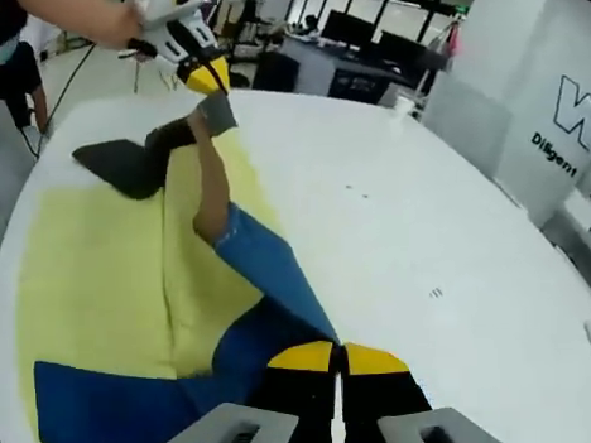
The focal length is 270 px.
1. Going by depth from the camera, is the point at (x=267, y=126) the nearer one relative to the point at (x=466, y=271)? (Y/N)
N.
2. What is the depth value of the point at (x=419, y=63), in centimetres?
203.4 cm.
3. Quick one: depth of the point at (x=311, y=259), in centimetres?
31.5 cm.
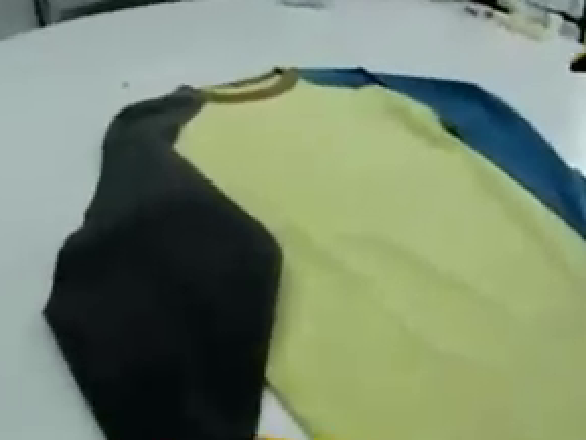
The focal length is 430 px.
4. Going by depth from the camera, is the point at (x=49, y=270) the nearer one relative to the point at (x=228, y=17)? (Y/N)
Y.
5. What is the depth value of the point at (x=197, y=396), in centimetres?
15.7 cm.
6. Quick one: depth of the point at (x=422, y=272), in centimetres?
22.8 cm.
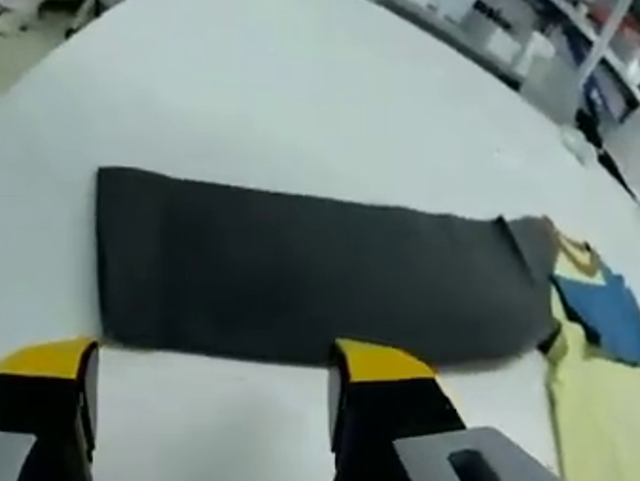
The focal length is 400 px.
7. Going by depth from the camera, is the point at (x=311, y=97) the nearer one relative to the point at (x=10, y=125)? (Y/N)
N.
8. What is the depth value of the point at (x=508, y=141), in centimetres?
61.0 cm.
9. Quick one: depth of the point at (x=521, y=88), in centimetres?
199.4 cm.
